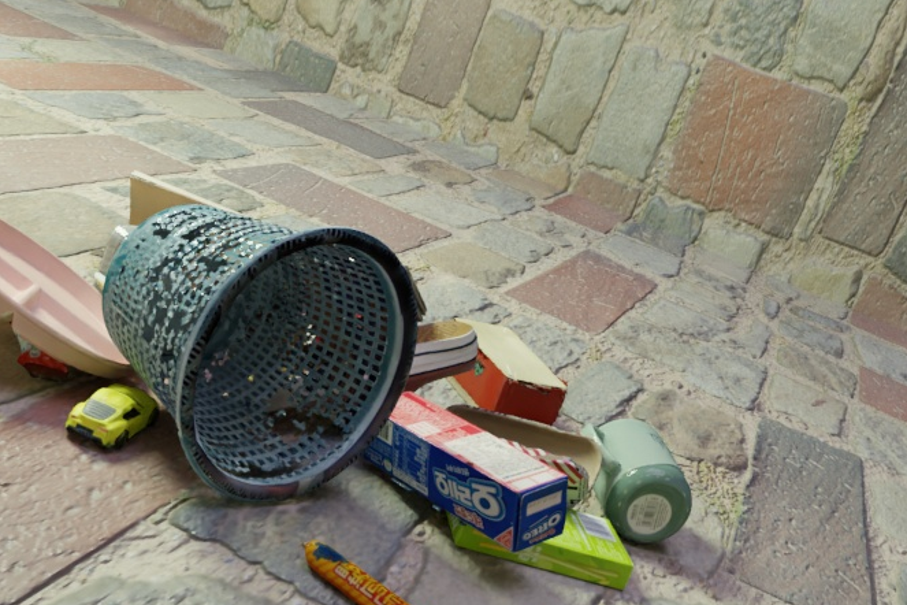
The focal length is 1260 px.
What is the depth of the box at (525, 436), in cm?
114.7
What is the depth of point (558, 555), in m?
1.061
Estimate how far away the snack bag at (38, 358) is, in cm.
107.8
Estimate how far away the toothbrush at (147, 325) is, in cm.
116.5
